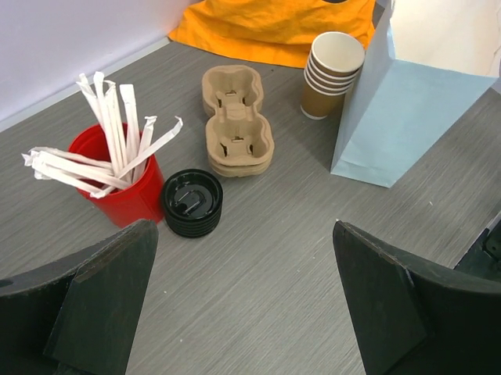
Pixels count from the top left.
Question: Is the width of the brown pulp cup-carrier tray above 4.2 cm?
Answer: yep

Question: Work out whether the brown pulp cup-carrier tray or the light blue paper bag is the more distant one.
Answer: the brown pulp cup-carrier tray

